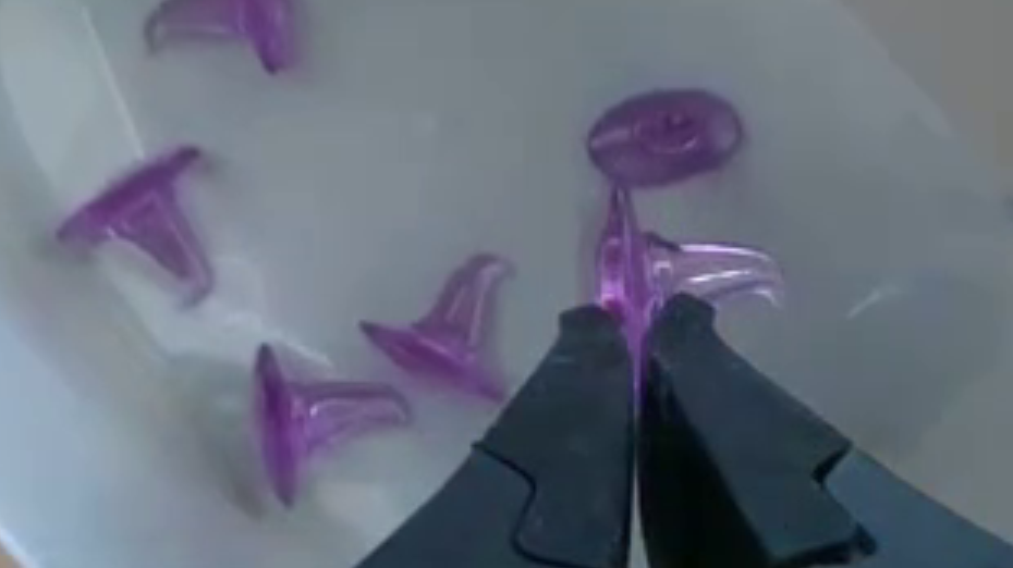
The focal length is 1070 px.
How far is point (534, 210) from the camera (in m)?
0.17
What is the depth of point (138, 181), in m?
0.17
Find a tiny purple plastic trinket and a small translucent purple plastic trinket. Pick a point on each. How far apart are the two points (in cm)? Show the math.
Tiny purple plastic trinket: at (135, 210), depth ≈ 16.7 cm
Small translucent purple plastic trinket: at (664, 138), depth ≈ 17.2 cm
Gap in the image plane ≈ 8.5 cm
Depth gap = 17.2 − 16.7 = 0.5 cm
Distance = √(gap in the image plane² + depth gap²) = √(8.5² + 0.5²) = 8.5 cm
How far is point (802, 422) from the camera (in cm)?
8.0
